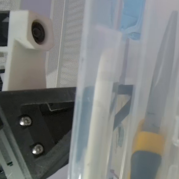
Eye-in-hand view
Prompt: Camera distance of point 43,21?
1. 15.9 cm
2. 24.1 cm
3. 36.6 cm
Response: 2. 24.1 cm

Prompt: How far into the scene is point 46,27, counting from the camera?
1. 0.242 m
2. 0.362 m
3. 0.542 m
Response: 1. 0.242 m

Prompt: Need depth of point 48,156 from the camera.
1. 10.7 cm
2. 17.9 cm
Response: 2. 17.9 cm

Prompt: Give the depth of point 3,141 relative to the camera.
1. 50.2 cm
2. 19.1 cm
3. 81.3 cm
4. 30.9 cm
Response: 2. 19.1 cm

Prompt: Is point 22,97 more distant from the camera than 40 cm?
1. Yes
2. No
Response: 2. No

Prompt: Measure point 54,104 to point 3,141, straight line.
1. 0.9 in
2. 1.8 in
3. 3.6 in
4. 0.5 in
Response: 2. 1.8 in

